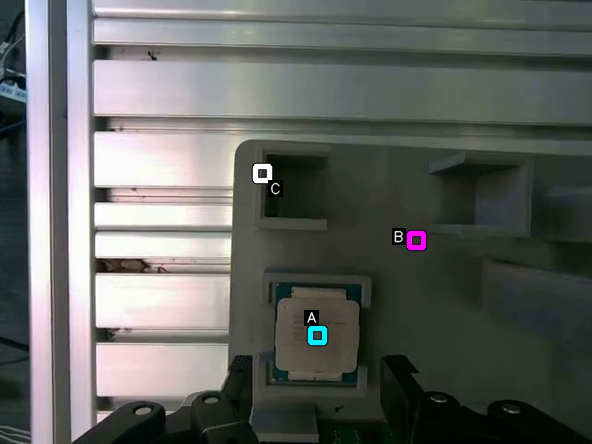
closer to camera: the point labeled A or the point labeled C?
The point labeled C
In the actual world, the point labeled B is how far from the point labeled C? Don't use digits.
Ten centimetres
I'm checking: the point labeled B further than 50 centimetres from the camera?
Nope
